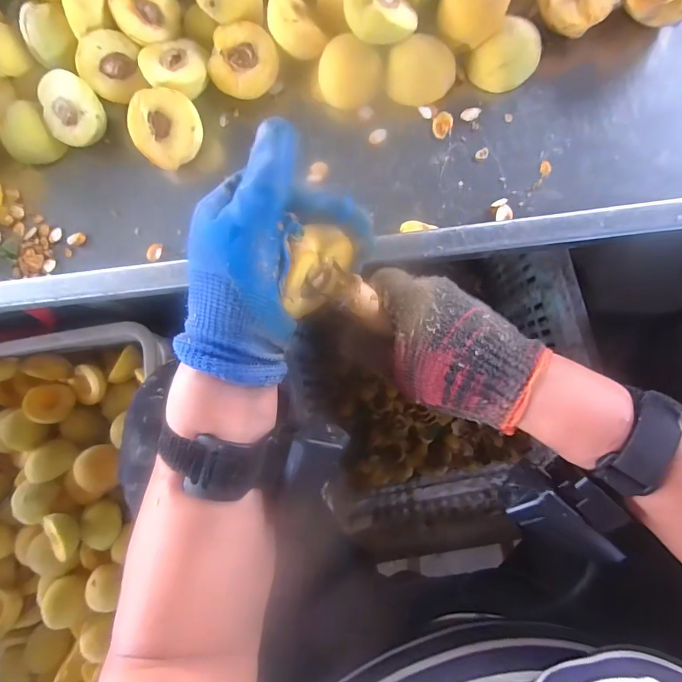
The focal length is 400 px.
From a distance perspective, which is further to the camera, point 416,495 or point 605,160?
point 416,495

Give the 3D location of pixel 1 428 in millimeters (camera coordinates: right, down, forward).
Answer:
(-450, 116, 526)

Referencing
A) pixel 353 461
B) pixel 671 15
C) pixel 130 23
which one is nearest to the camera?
pixel 671 15

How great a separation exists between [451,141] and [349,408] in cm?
44.4

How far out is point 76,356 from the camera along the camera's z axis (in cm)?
59.5

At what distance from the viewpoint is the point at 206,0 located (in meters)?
0.349

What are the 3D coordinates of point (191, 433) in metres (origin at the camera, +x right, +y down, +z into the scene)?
(-0.081, 0.050, 0.216)

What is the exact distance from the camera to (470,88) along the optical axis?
354 mm

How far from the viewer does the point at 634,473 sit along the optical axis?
0.204 meters

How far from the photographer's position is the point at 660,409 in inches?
8.14

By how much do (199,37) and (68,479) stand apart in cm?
54.8

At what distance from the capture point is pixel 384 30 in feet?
1.049

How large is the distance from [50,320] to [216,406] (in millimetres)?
490

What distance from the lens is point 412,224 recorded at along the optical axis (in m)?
0.336

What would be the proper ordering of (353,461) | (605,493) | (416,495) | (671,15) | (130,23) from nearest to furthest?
(605,493) → (671,15) → (130,23) → (416,495) → (353,461)

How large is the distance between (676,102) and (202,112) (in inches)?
16.23

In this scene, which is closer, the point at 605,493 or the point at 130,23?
the point at 605,493

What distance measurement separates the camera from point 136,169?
390 millimetres

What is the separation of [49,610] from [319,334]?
1.717 feet

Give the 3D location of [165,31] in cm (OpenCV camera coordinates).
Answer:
(-16.7, -29.4, 37.7)

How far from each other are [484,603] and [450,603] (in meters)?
0.026

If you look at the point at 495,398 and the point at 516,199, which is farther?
the point at 516,199

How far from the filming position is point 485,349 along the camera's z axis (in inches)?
8.75
